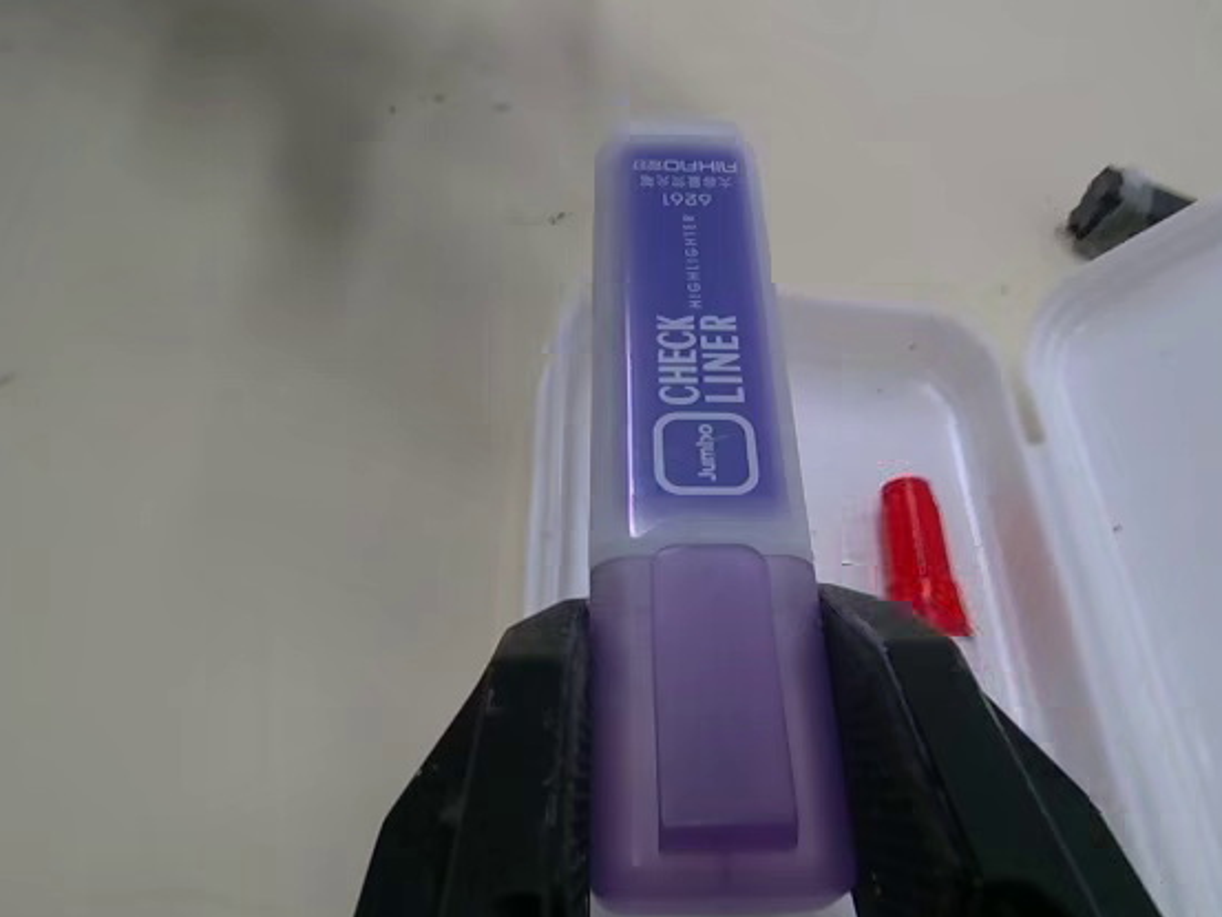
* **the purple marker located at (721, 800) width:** 0.024 m
